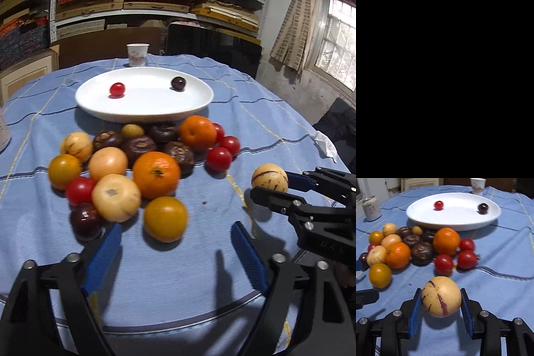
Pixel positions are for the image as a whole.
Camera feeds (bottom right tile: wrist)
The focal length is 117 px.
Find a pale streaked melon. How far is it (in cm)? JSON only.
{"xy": [441, 297], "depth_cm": 9.7}
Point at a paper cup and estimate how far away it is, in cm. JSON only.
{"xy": [477, 182], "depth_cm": 43.3}
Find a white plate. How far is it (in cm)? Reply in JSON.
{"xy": [454, 223], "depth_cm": 20.6}
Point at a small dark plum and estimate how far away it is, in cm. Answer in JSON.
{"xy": [363, 258], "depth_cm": 18.8}
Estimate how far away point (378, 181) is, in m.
1.09
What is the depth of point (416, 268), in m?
0.19
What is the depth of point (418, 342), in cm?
10.8
